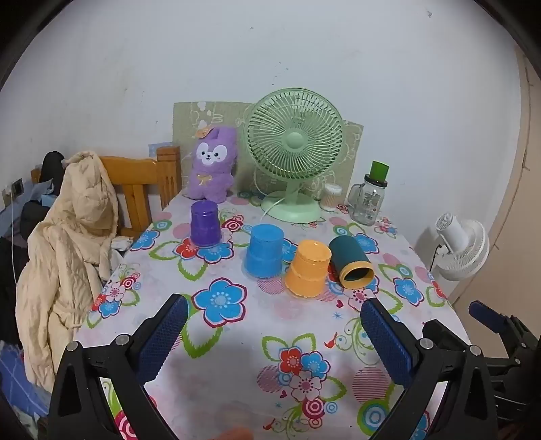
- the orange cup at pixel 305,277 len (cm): 9.0
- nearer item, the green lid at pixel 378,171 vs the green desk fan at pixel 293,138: green desk fan
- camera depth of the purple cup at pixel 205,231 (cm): 38.7
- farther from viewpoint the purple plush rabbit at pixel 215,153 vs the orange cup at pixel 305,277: purple plush rabbit
